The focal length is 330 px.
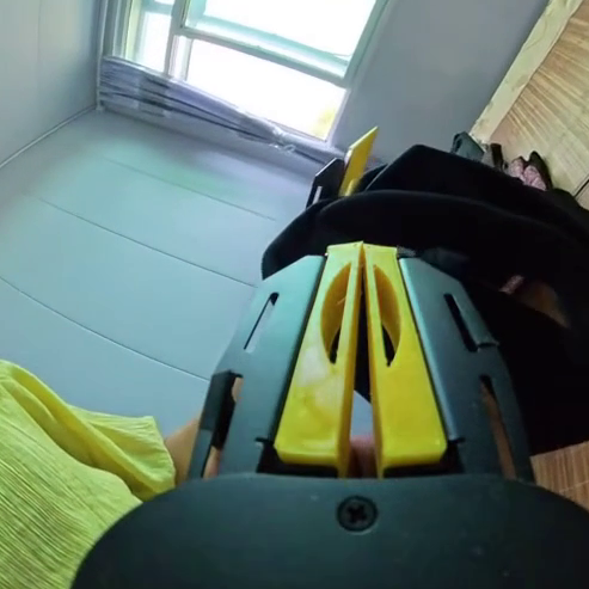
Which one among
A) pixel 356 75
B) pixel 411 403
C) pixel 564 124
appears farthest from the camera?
pixel 356 75

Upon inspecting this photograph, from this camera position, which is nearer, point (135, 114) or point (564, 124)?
point (564, 124)

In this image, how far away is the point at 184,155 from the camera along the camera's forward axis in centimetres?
233.0

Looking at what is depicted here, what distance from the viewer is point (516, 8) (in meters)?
1.099

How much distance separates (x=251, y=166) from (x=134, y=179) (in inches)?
34.37

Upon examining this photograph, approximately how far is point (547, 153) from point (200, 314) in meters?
1.572

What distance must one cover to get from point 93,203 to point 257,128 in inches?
49.31

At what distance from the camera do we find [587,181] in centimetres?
54.0

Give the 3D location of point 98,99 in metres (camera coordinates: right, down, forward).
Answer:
(-1.763, -1.568, 2.347)

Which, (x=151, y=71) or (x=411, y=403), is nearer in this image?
(x=411, y=403)

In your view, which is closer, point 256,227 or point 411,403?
point 411,403

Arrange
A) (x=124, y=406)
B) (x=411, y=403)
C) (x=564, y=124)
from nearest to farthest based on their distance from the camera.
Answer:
1. (x=411, y=403)
2. (x=564, y=124)
3. (x=124, y=406)

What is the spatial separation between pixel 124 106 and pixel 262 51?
125.8 centimetres

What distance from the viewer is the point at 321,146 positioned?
89.83 inches

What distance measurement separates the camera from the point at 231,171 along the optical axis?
235.4cm

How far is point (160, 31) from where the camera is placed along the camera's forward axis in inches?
81.35

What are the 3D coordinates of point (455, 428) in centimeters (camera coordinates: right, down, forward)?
(3.2, 2.8, 6.0)

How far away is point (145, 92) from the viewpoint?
7.295 feet

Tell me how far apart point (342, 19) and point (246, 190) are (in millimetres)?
1329

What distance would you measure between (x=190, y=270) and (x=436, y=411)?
5.924 ft

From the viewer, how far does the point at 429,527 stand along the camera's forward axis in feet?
0.141

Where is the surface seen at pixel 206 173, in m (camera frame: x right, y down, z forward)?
(-0.655, -0.837, 2.275)

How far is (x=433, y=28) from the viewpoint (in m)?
1.407
